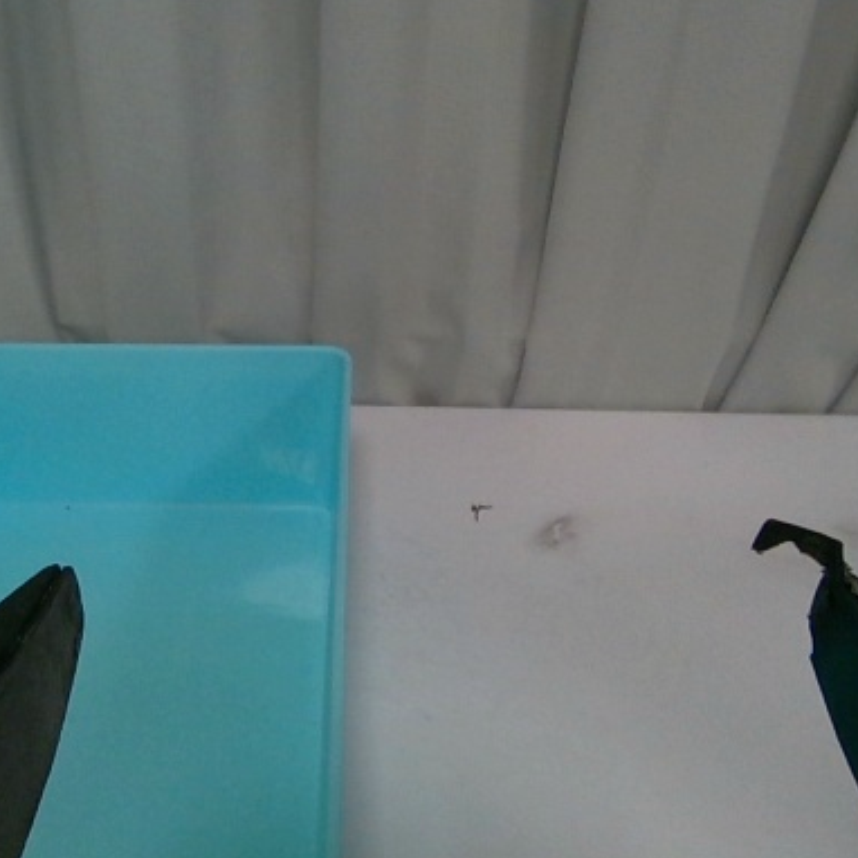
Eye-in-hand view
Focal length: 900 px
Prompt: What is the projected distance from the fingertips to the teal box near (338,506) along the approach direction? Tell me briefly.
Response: Around 23.6cm to go.

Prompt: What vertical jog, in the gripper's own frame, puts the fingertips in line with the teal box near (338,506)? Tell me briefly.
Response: Move the gripper 17.3cm down.

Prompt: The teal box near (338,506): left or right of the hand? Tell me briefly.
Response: It's left for the teal box near (338,506).

